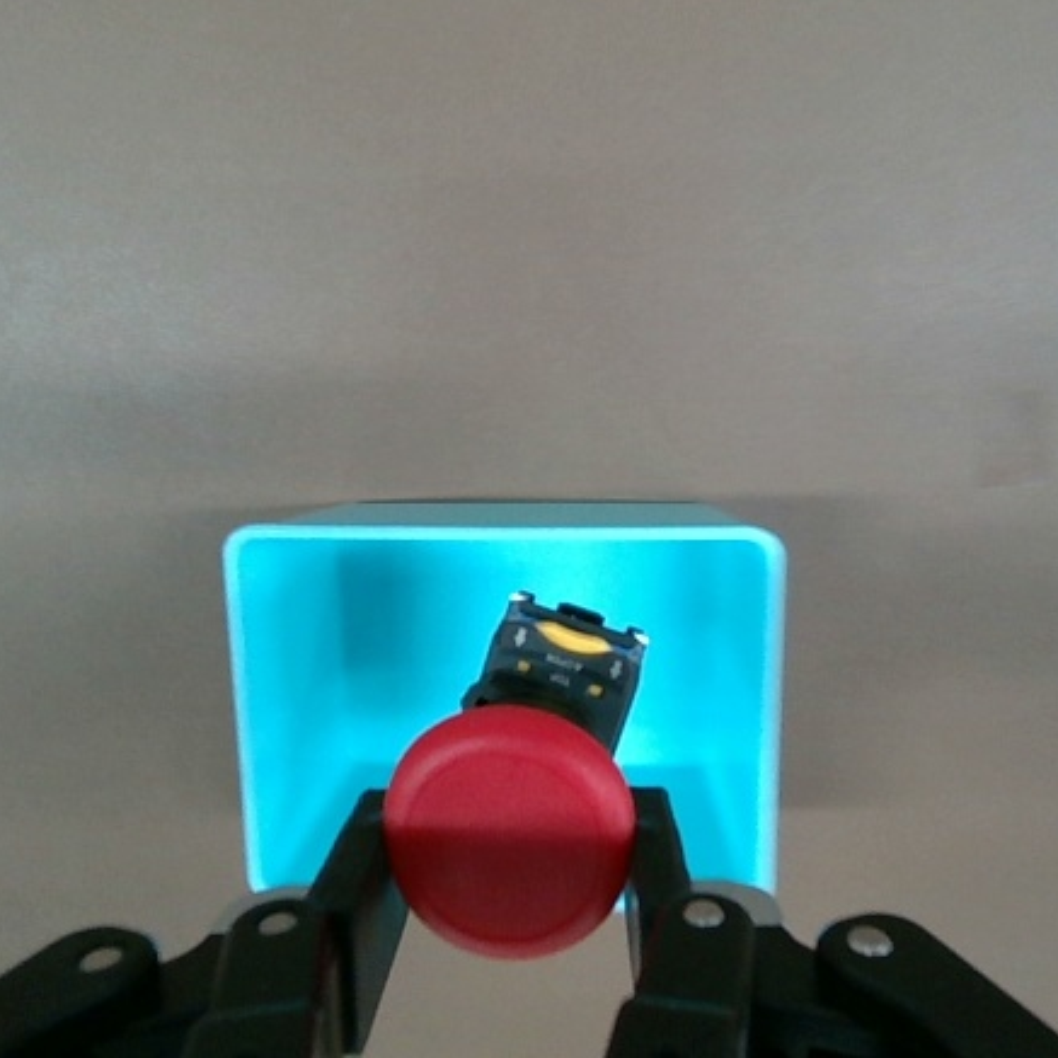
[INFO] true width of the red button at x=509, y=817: 1.4 inches
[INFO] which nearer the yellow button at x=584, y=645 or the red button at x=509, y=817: the red button
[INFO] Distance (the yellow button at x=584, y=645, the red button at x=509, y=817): 1.7 inches
